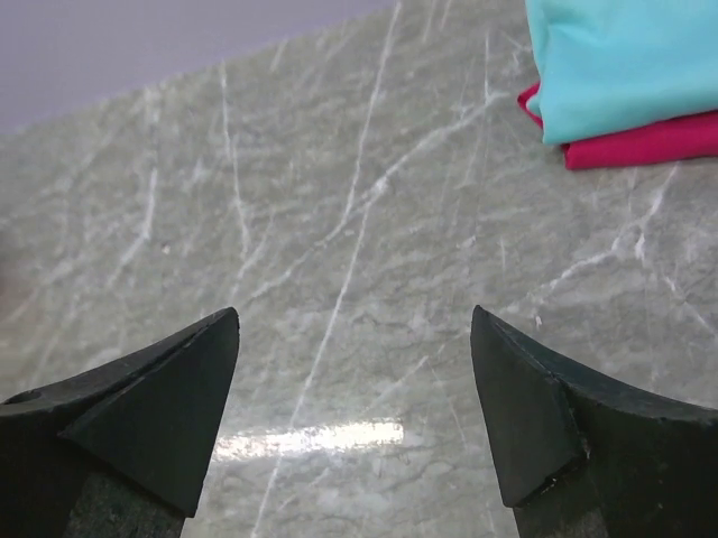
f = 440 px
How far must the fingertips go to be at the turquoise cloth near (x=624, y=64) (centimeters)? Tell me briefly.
Something like 32 cm.
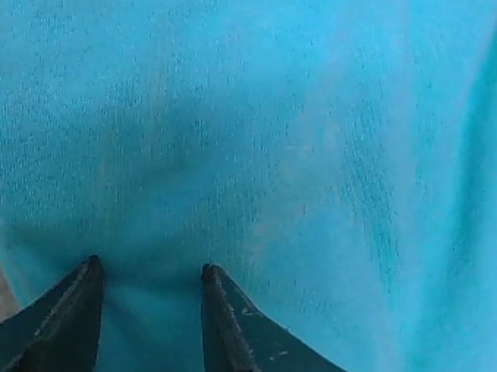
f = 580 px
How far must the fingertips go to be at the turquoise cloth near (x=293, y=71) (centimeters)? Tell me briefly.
Something like 6 cm.
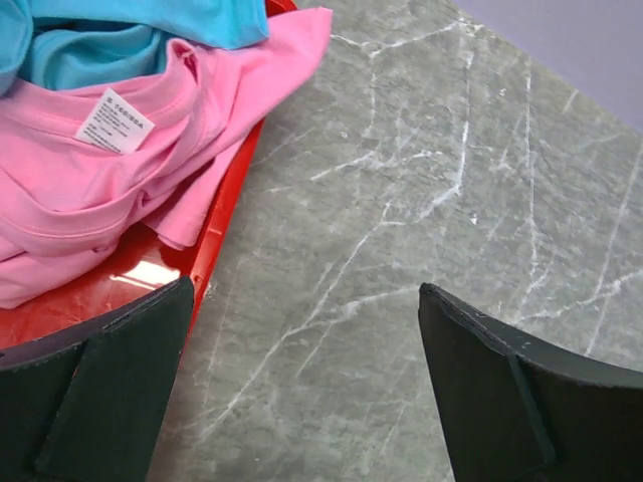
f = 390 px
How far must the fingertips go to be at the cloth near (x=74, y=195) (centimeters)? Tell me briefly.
Something like 18 cm.
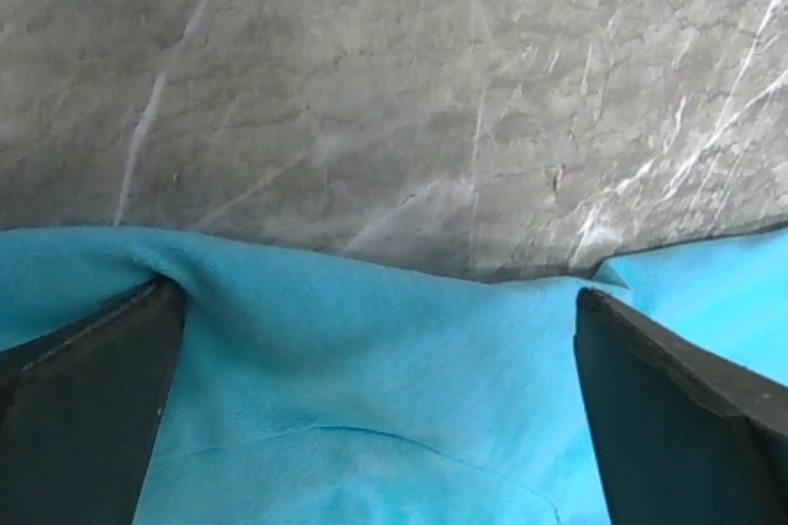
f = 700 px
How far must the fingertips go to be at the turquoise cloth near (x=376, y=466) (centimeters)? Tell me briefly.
Something like 6 cm.
